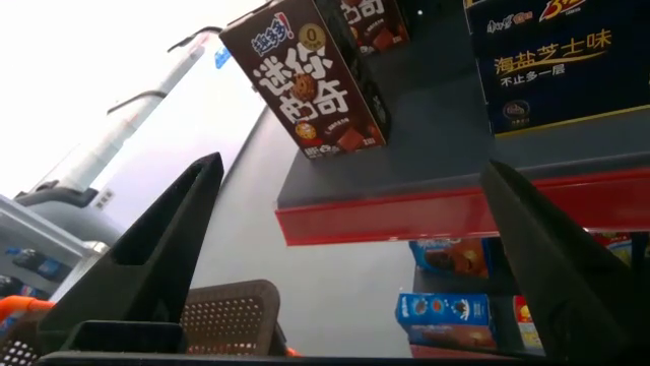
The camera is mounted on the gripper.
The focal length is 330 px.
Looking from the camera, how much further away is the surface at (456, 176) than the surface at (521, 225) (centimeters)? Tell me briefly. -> 14.9 cm.
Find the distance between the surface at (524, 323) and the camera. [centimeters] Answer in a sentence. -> That's 44.7 cm.
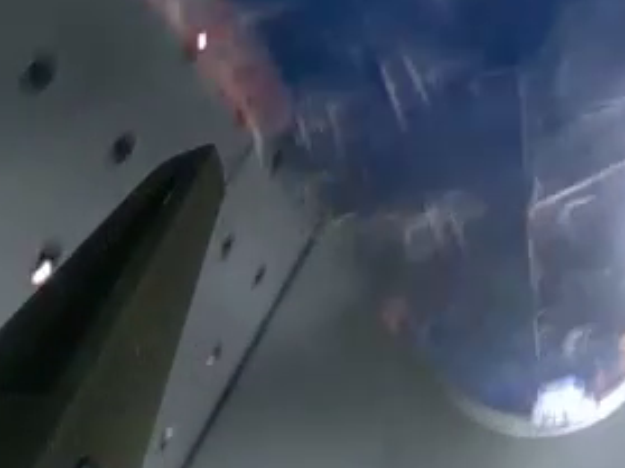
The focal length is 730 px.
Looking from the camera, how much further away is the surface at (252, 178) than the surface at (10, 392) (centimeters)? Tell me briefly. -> 11.2 cm.
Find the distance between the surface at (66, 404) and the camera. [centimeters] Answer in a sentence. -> That's 8.1 cm.
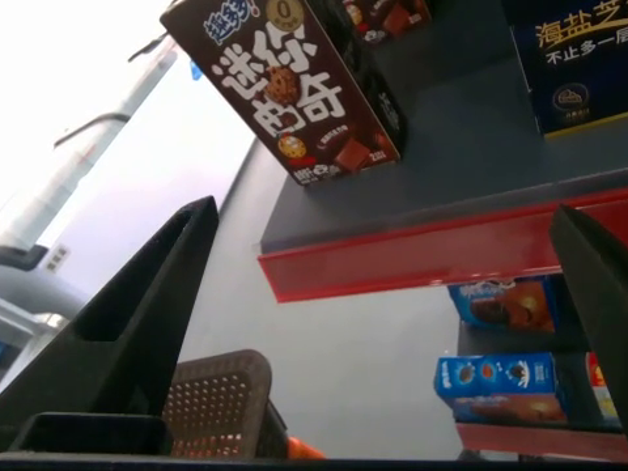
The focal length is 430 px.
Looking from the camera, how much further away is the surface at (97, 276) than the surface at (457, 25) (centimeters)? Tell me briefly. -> 137.2 cm.
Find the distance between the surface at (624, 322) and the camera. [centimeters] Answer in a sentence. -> That's 8.7 cm.
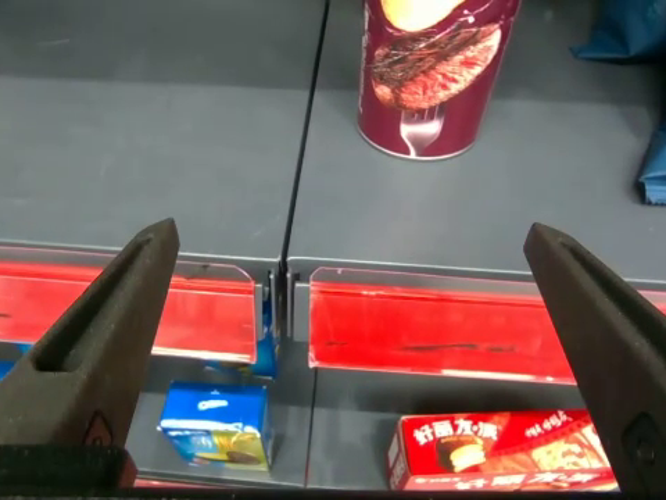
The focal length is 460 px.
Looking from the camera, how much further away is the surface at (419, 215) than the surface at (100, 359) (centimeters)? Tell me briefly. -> 14.8 cm.
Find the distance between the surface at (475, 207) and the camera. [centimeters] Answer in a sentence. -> That's 22.9 cm.
